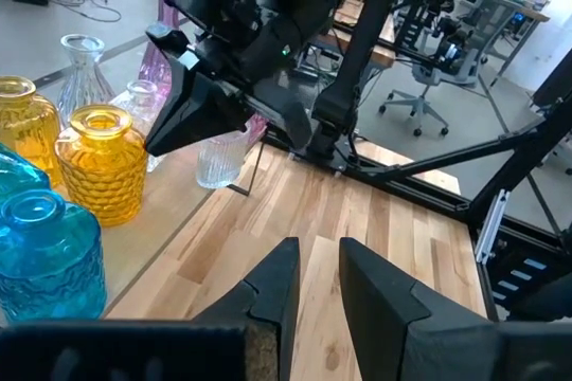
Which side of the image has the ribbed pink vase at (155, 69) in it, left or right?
Left
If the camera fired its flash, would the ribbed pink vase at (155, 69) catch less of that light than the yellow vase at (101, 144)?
Yes
